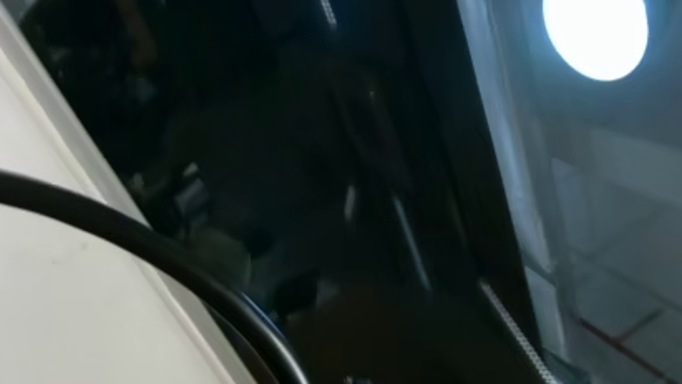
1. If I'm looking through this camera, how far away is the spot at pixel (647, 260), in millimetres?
Roughly 1789 mm.
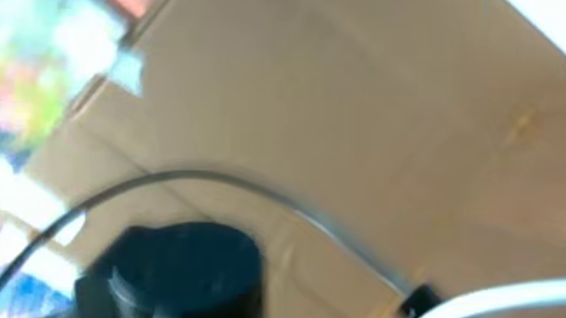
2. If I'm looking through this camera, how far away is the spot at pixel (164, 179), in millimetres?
Roughly 944 mm.
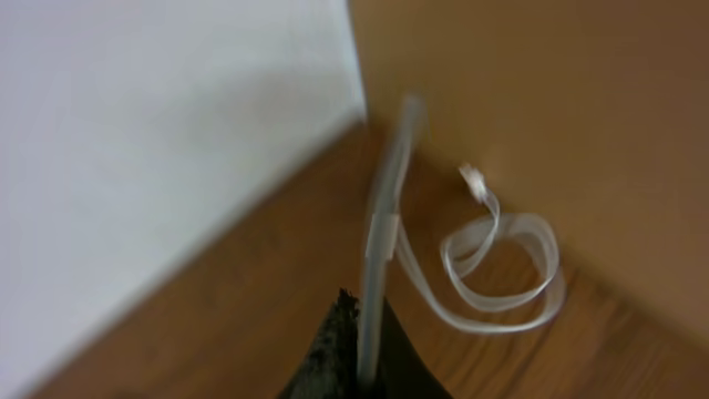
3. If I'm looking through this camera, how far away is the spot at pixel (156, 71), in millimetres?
Roughly 263 mm.
